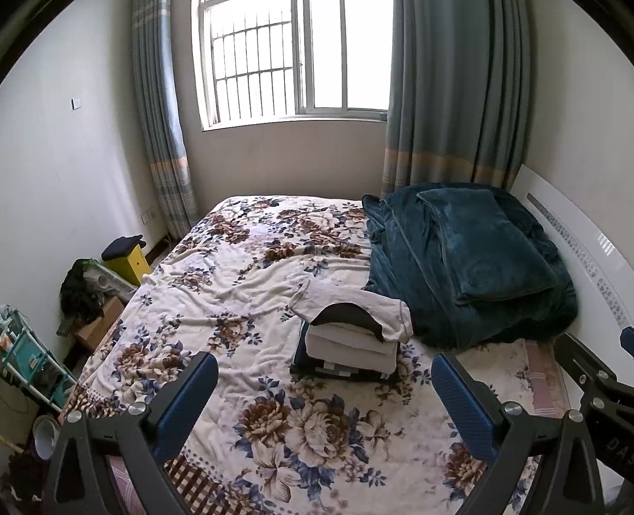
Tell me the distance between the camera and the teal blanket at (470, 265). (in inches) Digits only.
28.9

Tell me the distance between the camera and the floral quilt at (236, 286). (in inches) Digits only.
38.6

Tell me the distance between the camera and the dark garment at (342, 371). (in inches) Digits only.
25.7

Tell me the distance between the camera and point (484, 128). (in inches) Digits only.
44.9

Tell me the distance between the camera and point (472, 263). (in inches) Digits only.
28.9

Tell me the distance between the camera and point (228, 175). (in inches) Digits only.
74.7

